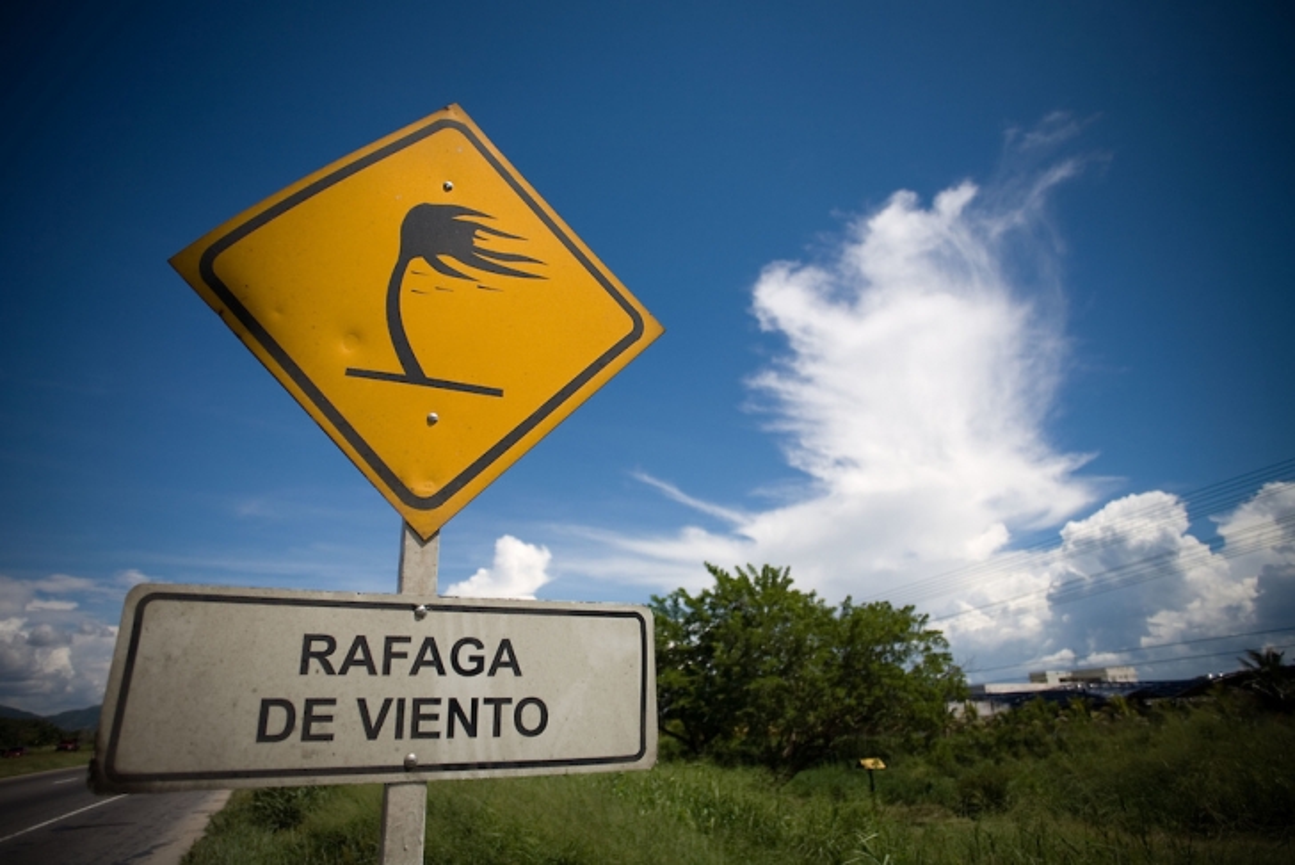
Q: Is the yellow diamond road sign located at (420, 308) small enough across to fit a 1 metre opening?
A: Yes
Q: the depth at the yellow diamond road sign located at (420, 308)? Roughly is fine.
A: Approx. 1.7 metres
